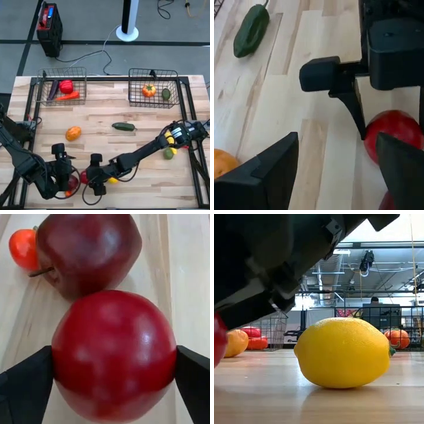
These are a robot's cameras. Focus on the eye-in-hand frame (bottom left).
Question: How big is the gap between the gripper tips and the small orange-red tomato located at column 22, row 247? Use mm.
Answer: 116 mm

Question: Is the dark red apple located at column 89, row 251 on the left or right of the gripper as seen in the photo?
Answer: left

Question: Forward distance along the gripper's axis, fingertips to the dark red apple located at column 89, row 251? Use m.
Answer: 0.032 m

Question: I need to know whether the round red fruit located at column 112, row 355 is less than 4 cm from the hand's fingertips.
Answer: yes

